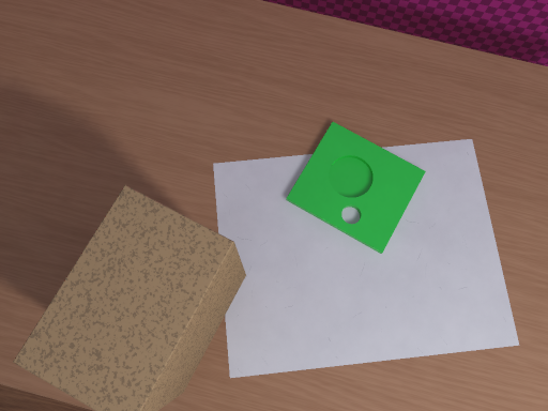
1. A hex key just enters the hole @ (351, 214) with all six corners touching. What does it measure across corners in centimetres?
approx. 2.3 centimeters
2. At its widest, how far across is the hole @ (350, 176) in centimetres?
approx. 5.5 centimeters
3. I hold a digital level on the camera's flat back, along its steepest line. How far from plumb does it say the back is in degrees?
approx. 75°
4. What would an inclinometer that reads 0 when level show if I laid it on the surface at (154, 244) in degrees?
approx. 0°
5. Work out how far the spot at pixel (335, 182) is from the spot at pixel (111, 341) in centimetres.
approx. 34.3 centimeters
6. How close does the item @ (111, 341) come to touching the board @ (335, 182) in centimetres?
approx. 10.3 centimeters
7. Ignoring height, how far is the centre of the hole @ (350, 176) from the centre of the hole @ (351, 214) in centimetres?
approx. 4.9 centimeters
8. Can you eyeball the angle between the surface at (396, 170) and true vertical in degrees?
approx. 90°
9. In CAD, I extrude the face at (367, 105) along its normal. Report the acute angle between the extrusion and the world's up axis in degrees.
approx. 0°
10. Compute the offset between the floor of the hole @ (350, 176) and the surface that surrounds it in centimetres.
approx. 0.7 centimeters
